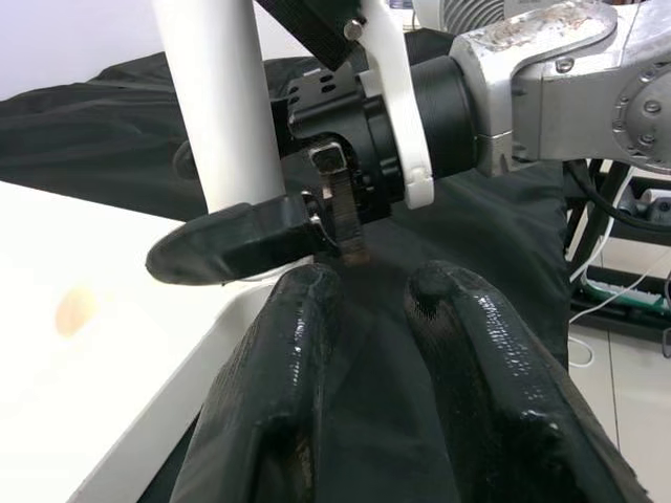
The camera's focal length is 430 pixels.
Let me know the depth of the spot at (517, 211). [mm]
329
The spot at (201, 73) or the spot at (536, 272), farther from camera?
spot at (536, 272)
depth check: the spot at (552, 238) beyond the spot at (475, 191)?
no
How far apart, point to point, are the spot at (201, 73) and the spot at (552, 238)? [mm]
257
